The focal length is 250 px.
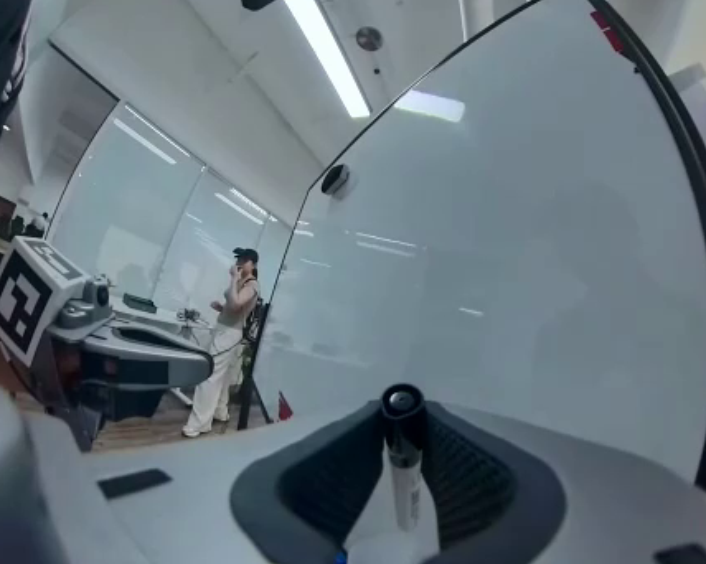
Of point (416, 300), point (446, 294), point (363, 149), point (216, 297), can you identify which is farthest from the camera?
point (216, 297)

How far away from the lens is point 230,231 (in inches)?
117.58

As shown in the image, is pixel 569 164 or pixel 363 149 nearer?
pixel 569 164

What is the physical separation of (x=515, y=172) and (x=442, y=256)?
0.376 ft

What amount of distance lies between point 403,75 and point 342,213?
2.262 meters

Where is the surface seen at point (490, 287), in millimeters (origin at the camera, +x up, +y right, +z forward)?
(-5, 116, 189)

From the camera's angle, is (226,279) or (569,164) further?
(226,279)

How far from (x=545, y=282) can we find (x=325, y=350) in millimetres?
377

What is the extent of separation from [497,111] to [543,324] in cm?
26.4

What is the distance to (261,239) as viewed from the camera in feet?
11.151

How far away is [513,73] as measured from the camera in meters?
0.223

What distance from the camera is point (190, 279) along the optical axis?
104.14 inches

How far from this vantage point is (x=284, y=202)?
3.541 meters

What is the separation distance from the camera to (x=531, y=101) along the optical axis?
190mm

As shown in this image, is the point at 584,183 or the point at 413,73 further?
the point at 413,73

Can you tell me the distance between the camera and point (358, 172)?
0.605 meters

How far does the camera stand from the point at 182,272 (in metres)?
2.557

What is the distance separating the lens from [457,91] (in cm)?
32.6

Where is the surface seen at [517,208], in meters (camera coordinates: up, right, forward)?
(0.067, 0.143, 0.184)

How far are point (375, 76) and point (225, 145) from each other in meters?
1.809

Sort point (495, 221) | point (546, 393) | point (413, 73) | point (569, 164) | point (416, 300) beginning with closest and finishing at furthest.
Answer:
point (546, 393), point (569, 164), point (495, 221), point (416, 300), point (413, 73)

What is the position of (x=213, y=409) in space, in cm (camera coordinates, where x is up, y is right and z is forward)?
(-110.0, -125.6, 197.9)

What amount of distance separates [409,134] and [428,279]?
12.76 inches
